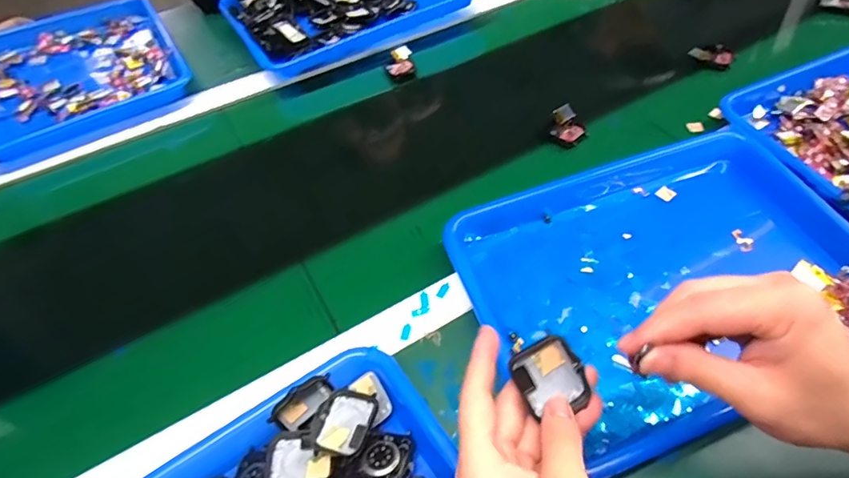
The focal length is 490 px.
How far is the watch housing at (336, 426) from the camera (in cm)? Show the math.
Opposite edges: (357, 391), (326, 452)
Actual size: about 4.7 cm
Size in the image = sqrt((357 - 326)^2 + (452 - 391)^2) = 68 px
Depth = focal length * actual size / size in the image = 490 * 4.7 / 68 = 33.9 cm
